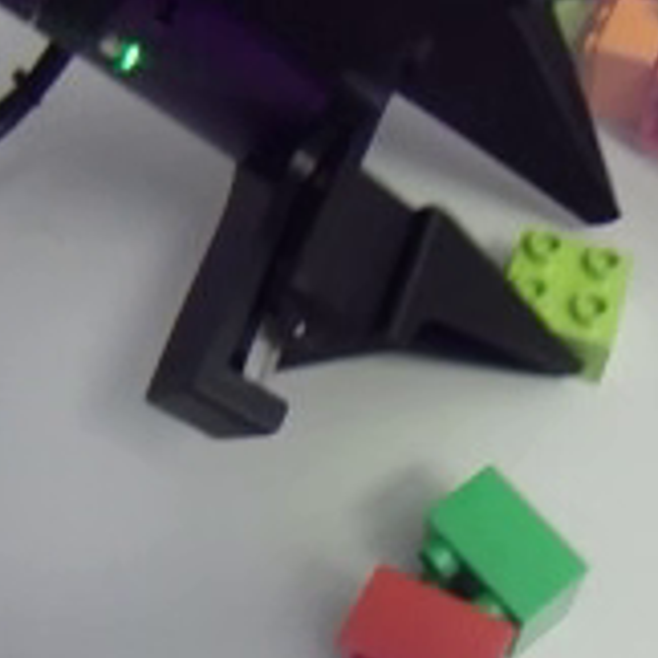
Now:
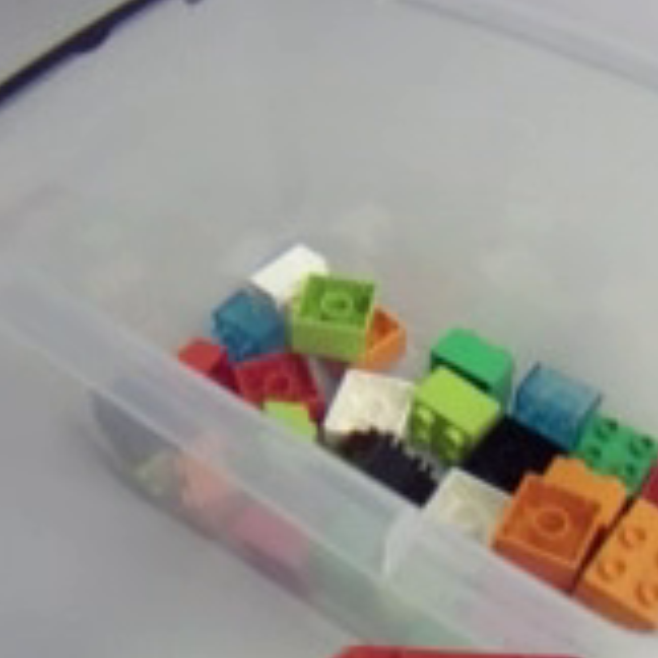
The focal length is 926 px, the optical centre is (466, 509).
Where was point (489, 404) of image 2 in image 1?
out of view
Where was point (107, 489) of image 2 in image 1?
hidden
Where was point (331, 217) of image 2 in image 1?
out of view
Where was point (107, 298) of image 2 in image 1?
out of view
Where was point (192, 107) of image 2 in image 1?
out of view
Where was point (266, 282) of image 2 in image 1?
out of view
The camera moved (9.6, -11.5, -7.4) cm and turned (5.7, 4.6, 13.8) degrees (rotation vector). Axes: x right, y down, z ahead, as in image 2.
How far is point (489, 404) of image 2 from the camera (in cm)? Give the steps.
In image 1: out of view, so can't triangulate
Estimated depth ≈ 37.0 cm
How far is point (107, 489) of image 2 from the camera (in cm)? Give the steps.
In image 1: hidden, so can't triangulate
Estimated depth ≈ 38.8 cm
